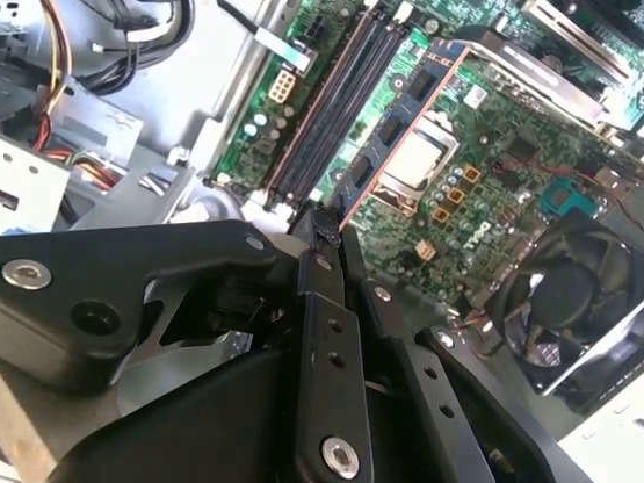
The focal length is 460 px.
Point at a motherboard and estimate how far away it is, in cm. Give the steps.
Pixel: (507, 144)
Edges: (292, 23), (615, 184)
Size in pixels = √((615 − 292)² + (184 − 23)²) = 361 px
Physical size ≈ 24.3 cm
Distance = focal length × physical size / size in pixels = 460 × 24.3 / 361 = 31.0 cm
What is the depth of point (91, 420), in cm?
6.5
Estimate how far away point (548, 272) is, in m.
0.297
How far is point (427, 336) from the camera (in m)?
0.114
